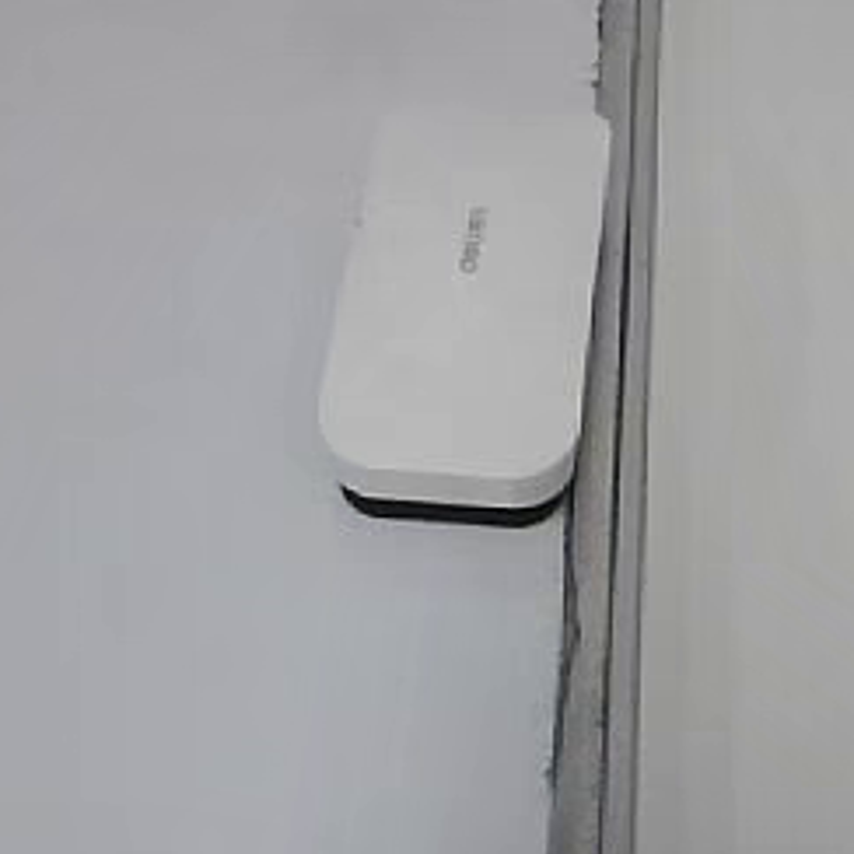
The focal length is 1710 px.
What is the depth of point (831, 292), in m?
0.465
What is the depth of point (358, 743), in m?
0.372
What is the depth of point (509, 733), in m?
0.370
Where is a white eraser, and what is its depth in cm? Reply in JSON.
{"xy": [463, 302], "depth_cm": 43.1}
